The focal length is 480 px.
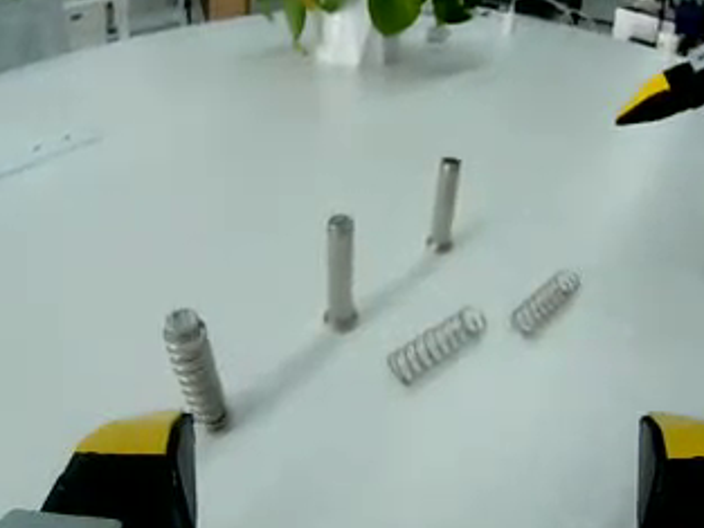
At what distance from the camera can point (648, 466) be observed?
0.09 metres

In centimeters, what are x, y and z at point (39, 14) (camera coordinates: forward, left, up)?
(75.8, 69.6, 50.3)

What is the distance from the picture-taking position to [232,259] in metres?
0.28

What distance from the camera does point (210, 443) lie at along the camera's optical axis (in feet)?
0.58

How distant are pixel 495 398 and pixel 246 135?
0.34 meters

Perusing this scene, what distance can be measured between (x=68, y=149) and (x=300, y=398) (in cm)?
37.4

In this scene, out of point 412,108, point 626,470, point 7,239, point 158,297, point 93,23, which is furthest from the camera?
point 93,23

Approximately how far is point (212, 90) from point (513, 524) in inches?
21.92

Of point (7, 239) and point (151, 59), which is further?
point (151, 59)

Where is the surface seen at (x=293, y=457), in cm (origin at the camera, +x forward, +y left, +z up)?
(17.3, 2.4, -7.5)

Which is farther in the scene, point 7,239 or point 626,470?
point 7,239

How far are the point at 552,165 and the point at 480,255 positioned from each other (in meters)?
0.17

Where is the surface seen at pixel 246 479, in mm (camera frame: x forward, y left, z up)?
(164, 41, -82)

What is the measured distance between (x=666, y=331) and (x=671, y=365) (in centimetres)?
2.8

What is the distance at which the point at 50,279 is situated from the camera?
249mm

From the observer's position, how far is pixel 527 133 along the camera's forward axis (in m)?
0.46

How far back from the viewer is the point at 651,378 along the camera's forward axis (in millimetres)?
198

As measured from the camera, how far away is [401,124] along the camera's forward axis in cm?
46.5

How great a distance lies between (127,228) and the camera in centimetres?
29.9

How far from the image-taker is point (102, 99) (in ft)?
1.75

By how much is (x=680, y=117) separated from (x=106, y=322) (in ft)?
2.52

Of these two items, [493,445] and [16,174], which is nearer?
[493,445]

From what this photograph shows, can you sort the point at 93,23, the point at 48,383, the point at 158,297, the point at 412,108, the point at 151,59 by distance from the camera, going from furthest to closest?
the point at 93,23 > the point at 151,59 > the point at 412,108 > the point at 158,297 > the point at 48,383
